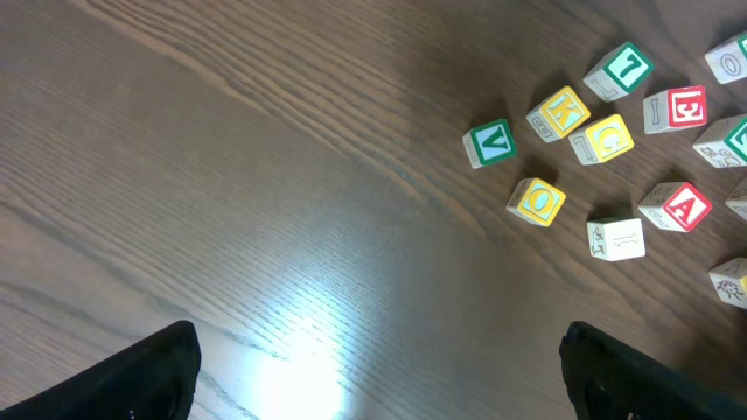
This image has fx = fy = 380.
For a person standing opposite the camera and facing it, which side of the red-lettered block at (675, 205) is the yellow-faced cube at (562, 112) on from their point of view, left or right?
Right
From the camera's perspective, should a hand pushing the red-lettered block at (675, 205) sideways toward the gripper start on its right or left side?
Right
